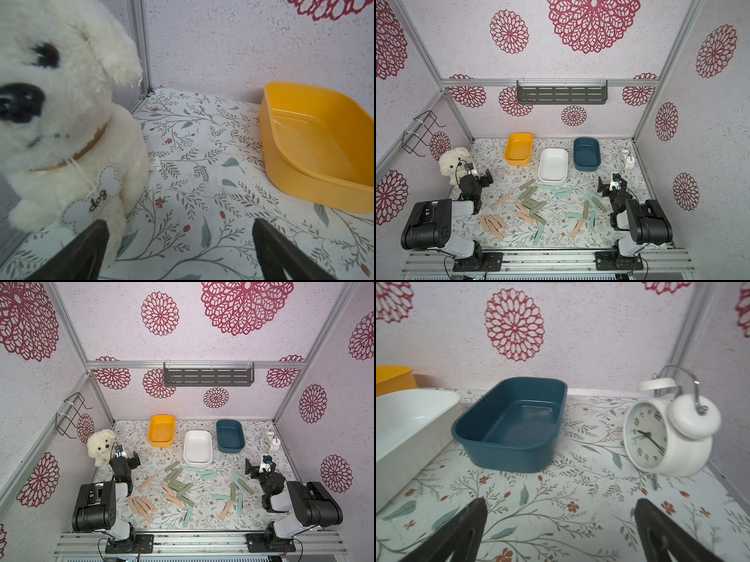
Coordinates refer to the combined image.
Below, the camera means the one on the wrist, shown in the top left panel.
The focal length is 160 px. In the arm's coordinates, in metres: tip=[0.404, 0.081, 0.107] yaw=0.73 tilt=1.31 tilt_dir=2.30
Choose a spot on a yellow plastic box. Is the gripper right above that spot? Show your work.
Yellow plastic box: at (311, 194)
Where the gripper would land: (184, 268)
Error right in the image ~ 0.165 m
Error up in the image ~ 0.069 m
Image right, in the arm's axes = (cos(yaw), sin(yaw)) = (cos(0.73), sin(0.73)) = (0.745, 0.667)
Image up, in the arm's axes = (-sin(yaw), cos(yaw)) = (-0.667, 0.745)
Move = error right * image right + error up * image up = 0.165 * (0.745, 0.667) + 0.069 * (-0.667, 0.745) = (0.077, 0.161) m
Target = tip + move = (0.404, 0.081) + (0.077, 0.161) = (0.481, 0.242) m
Distance to move = sqrt(0.077**2 + 0.161**2) = 0.178 m
Lined up (within 0.02 m)? 0.178 >= 0.02, so no
